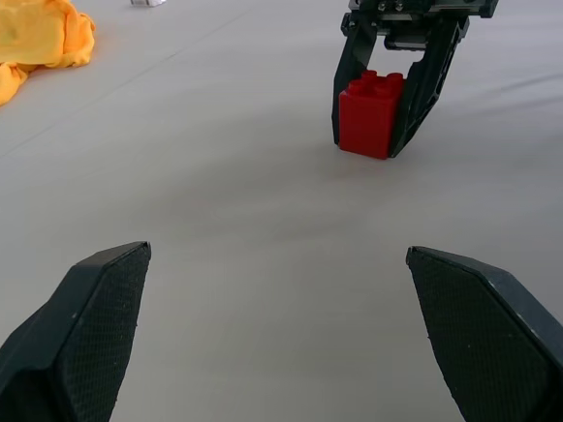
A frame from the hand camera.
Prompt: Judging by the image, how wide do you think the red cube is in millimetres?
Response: 33 mm.

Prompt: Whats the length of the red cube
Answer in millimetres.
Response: 49 mm.

